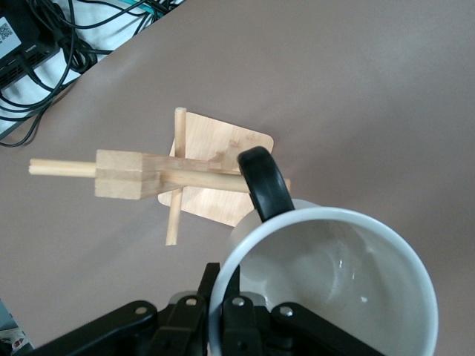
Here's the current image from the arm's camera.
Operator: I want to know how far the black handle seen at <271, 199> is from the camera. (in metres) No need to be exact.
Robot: Close to 0.13 metres.
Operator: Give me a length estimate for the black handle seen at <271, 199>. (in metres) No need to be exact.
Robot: Maybe 0.03 metres.
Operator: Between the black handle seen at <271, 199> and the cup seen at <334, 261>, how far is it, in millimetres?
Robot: Straight line: 97 millimetres.
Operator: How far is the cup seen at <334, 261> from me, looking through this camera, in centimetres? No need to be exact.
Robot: Estimated at 20 centimetres.
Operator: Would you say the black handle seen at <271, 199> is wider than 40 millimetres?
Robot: No.
